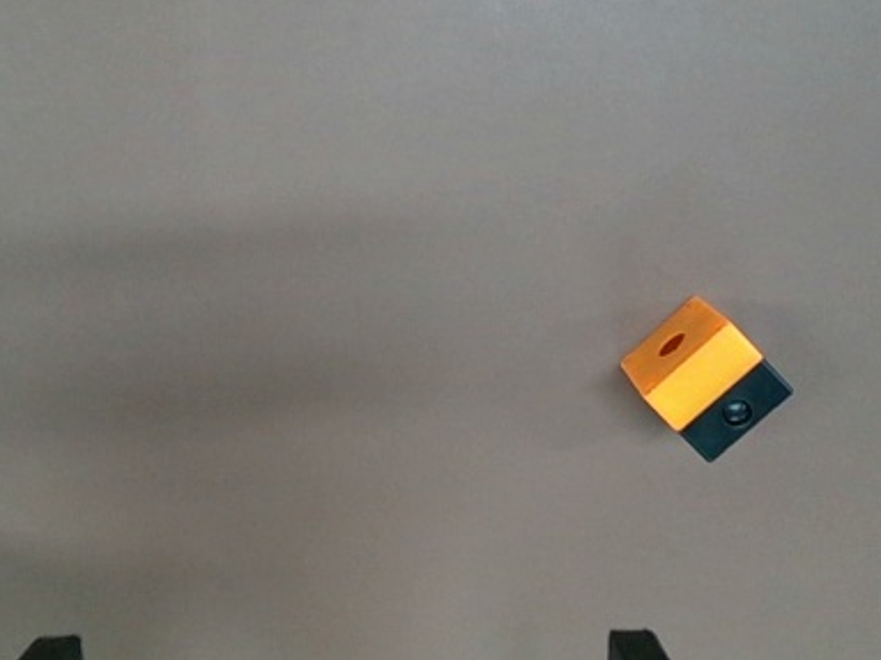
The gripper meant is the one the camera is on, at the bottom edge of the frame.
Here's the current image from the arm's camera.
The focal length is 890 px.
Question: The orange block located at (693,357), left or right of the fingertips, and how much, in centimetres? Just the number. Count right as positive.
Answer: 19.3

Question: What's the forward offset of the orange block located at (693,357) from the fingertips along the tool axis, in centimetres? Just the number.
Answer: 39.0

